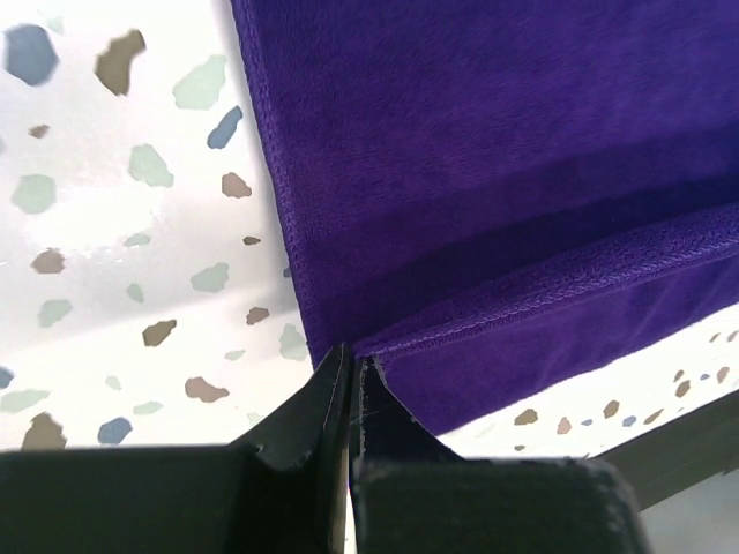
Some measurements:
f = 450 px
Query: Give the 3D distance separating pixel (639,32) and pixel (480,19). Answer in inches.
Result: 2.9 inches
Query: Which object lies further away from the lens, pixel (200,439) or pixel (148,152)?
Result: Pixel (200,439)
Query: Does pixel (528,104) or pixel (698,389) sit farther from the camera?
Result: Pixel (698,389)
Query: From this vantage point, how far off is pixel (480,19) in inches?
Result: 6.2 inches
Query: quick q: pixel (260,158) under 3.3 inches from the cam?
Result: No
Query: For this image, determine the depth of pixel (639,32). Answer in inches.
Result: 7.1 inches
